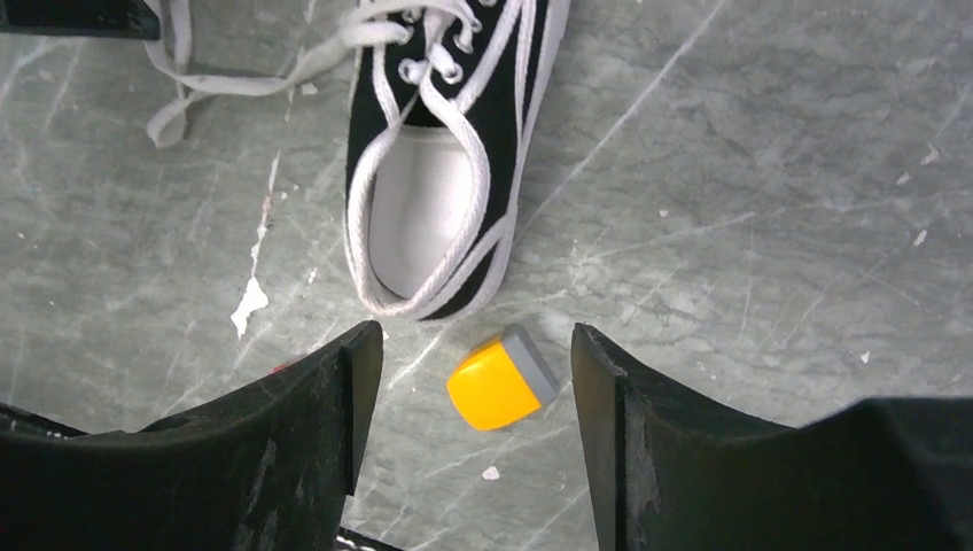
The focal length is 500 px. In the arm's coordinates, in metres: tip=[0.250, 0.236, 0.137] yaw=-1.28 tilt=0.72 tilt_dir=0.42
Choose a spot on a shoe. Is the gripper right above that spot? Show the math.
Shoe: pixel (454, 56)
Spot straight below the gripper: (512, 269)
Gap right in the image ≈ -0.018 m
Gap up in the image ≈ 0.096 m
Image right, in the arm's axes = (cos(yaw), sin(yaw)) = (cos(-1.28), sin(-1.28)) = (0.287, -0.958)
Image up, in the arm's axes = (-sin(yaw), cos(yaw)) = (0.958, 0.287)
Move = gap right × image right + gap up × image up = -0.018 × (0.287, -0.958) + 0.096 × (0.958, 0.287) = (0.087, 0.045) m
New position = tip + move = (0.250, 0.236) + (0.087, 0.045) = (0.337, 0.281) m
Distance to move = √(0.087² + 0.045²) = 0.098 m
Lined up (within 0.02 m)? 0.098 ≥ 0.02, so no
